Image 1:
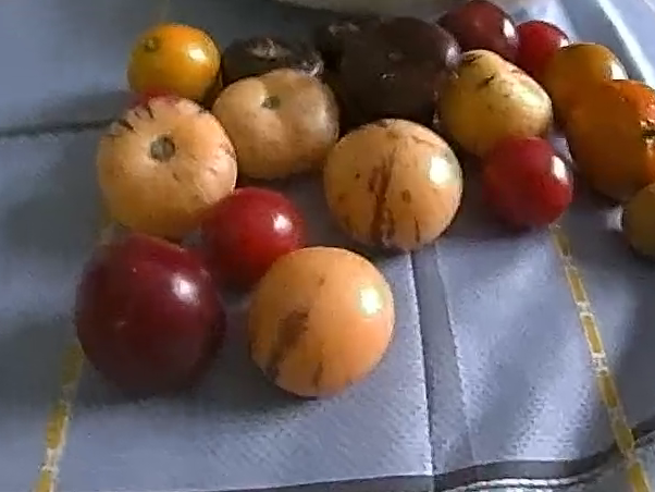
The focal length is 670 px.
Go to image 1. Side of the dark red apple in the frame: left.
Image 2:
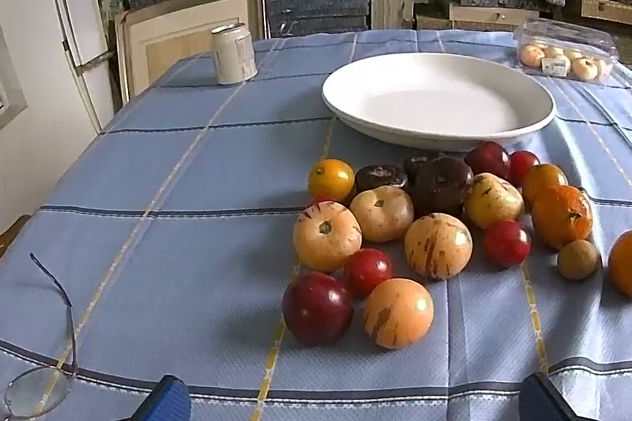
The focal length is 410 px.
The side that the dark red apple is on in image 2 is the right.
